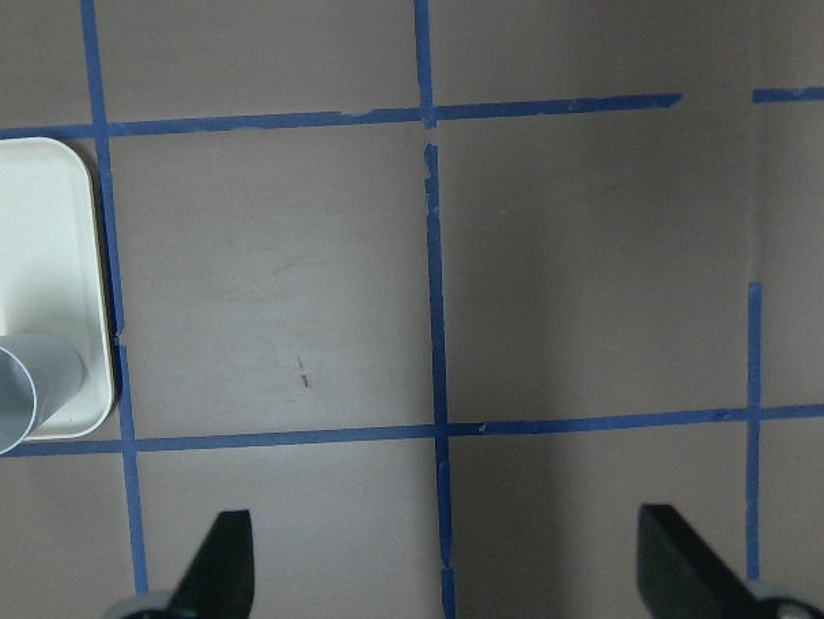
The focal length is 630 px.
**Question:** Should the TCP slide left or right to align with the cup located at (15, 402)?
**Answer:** The answer is left.

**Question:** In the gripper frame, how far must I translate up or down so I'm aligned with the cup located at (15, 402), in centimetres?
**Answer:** Go 5.5 centimetres down.

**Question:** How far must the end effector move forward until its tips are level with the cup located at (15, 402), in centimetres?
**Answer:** Around 29.5 centimetres to go.

